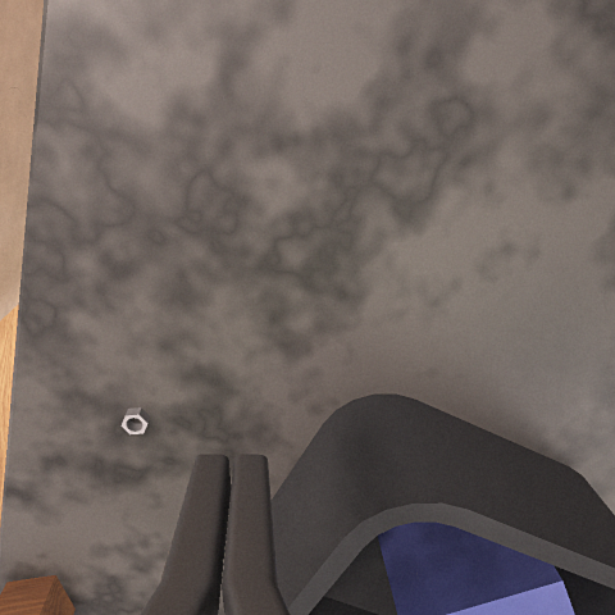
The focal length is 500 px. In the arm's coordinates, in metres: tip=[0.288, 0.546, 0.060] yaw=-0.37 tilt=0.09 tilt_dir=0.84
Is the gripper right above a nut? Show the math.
Nut: pixel (132, 426)
Going straight down, the gripper lands at: (244, 300)
Offset right in the image ≈ -0.048 m
Offset up in the image ≈ -0.055 m
Image right, in the arm's axes = (cos(yaw), sin(yaw)) = (cos(-0.37), sin(-0.37)) = (0.932, -0.362)
Image up, in the arm's axes = (-sin(yaw), cos(yaw)) = (0.362, 0.932)
Move = offset right × image right + offset up × image up = -0.048 × (0.932, -0.362) + (-0.055) × (0.362, 0.932) = (-0.065, -0.034) m
Target = tip + move = (0.288, 0.546) + (-0.065, -0.034) = (0.223, 0.512) m
Length of the move = √((-0.065)² + (-0.034)²) = 0.073 m
Lined up (within 0.02 m)? 0.073 ≥ 0.02, so no
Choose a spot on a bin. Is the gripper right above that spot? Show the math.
Bin: pixel (447, 482)
Going straight down, the gripper lands at: (244, 300)
Offset right in the image ≈ 0.065 m
Offset up in the image ≈ -0.045 m
Image right, in the arm's axes = (cos(yaw), sin(yaw)) = (cos(-0.37), sin(-0.37)) = (0.932, -0.362)
Image up, in the arm's axes = (-sin(yaw), cos(yaw)) = (0.362, 0.932)
Move = offset right × image right + offset up × image up = 0.065 × (0.932, -0.362) + (-0.045) × (0.362, 0.932) = (0.044, -0.065) m
Target = tip + move = (0.288, 0.546) + (0.044, -0.065) = (0.332, 0.481) m
Length of the move = √(0.044² + (-0.065)²) = 0.078 m
Lined up (within 0.02 m)? 0.078 ≥ 0.02, so no
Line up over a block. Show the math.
Block: pixel (467, 574)
Going straight down, the gripper lands at: (244, 300)
Offset right in the image ≈ 0.081 m
Offset up in the image ≈ -0.096 m
Image right, in the arm's axes = (cos(yaw), sin(yaw)) = (cos(-0.37), sin(-0.37)) = (0.932, -0.362)
Image up, in the arm's axes = (-sin(yaw), cos(yaw)) = (0.362, 0.932)
Move = offset right × image right + offset up × image up = 0.081 × (0.932, -0.362) + (-0.096) × (0.362, 0.932) = (0.041, -0.119) m
Target = tip + move = (0.288, 0.546) + (0.041, -0.119) = (0.329, 0.427) m
Length of the move = √(0.041² + (-0.119)²) = 0.126 m
Lined up before moving (within 0.02 m)? 0.126 ≥ 0.02, so no
